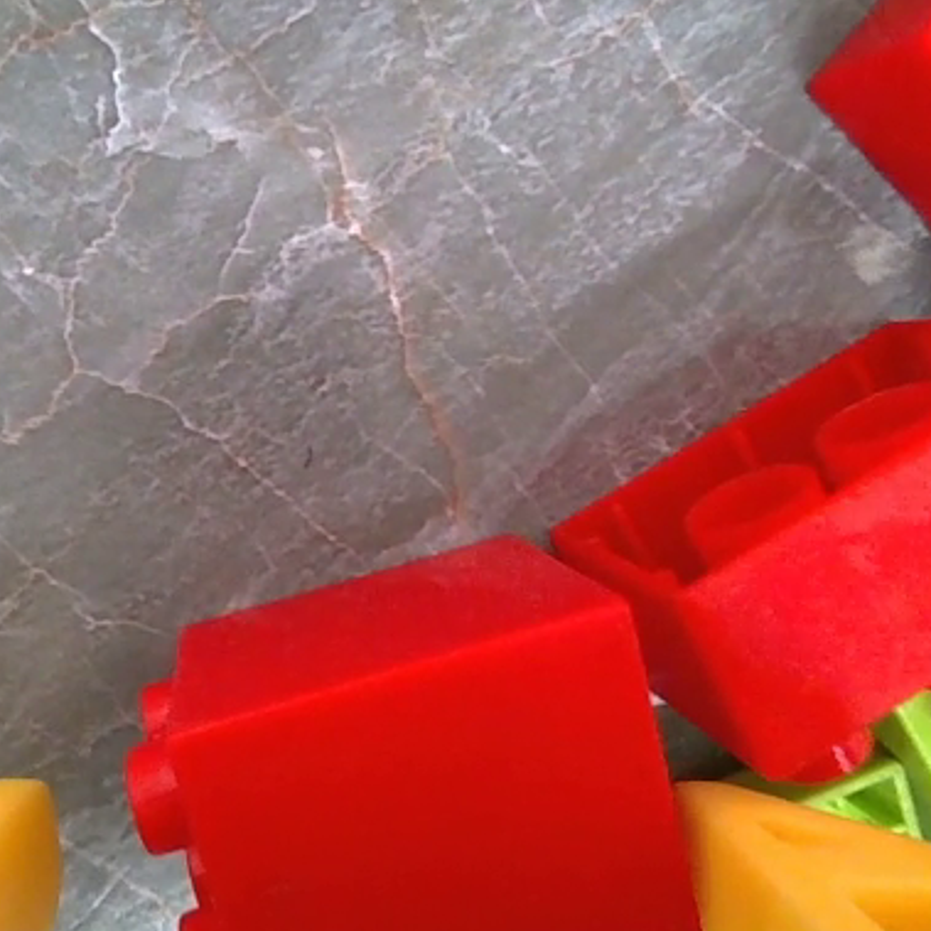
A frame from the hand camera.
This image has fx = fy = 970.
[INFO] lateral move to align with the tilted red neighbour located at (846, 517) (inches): 1.6 right
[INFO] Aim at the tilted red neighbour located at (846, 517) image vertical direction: up
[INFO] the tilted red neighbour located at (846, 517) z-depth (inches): 3.1
